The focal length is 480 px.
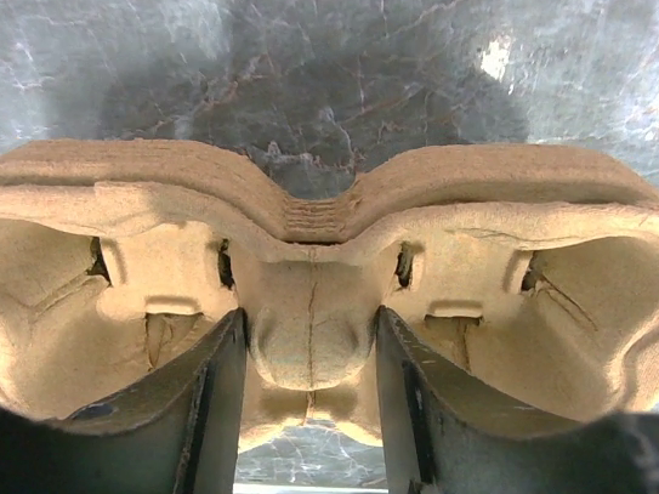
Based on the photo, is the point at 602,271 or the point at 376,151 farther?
the point at 376,151

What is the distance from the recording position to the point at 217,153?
13.1 centimetres

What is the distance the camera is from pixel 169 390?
8.3 cm

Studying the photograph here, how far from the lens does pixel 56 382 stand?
15.3 cm

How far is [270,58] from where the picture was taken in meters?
0.173

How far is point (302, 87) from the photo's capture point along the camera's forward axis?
0.179 metres

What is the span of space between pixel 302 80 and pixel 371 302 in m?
0.089

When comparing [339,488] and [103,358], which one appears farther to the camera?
[339,488]

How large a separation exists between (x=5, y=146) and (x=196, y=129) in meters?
0.077

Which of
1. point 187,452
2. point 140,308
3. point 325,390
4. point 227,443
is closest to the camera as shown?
point 187,452

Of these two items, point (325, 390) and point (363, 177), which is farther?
point (325, 390)

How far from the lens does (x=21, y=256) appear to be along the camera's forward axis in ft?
0.438

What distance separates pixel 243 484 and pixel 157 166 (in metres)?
0.264

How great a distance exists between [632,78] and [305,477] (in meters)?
0.282

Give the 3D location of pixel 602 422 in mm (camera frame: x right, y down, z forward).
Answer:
(22, 14, 38)

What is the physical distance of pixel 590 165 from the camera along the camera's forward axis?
0.389 feet

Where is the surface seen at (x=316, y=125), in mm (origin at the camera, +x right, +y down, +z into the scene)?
(-5, -47, 187)

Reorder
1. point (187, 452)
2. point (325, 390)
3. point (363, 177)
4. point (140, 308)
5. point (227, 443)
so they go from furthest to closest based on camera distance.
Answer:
point (140, 308) → point (325, 390) → point (363, 177) → point (227, 443) → point (187, 452)

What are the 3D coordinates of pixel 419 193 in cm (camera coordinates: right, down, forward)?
(2.1, -1.3, 11.3)

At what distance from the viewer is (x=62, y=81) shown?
0.174 metres

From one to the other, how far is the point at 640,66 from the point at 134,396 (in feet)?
0.665

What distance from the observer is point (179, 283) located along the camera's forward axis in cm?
17.0

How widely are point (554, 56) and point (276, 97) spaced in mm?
104
